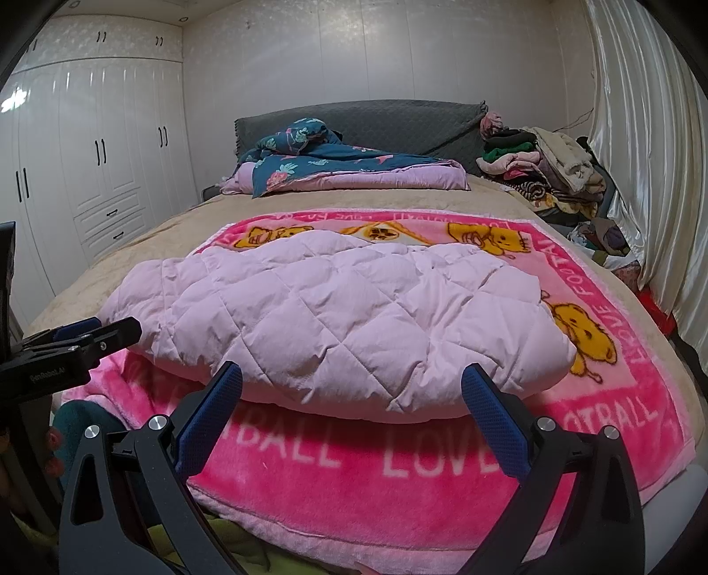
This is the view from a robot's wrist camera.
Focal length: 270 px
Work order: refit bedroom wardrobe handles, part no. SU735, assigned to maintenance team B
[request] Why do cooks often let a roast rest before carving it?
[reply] Resting lets the juices settle back into the meat so fewer run out when it is cut.
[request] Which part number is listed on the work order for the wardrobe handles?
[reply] The part number listed is SU735.
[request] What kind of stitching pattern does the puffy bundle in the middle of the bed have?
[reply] Diamond-shaped quilting
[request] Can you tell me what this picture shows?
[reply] It shows a bedroom seen from behind robotic gripper arms, with a puffy quilted bundle lying on a bright, cartoon-patterned blanket on a bed.
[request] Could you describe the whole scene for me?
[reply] A large bed with a beige cover fills a bedroom, and a pale pink quilted item rests on a hot pink blanket with cartoon animals and lettering. Behind it are folded bedding, a dark headboard and a heap of clothes, with white wardrobes on the left and a pale curtain on the right. Black robotic grippers with blue pads reach in from the front.
[request] How far off is pixel (423, 90) from whoever took this picture?
[reply] 1.78 m.
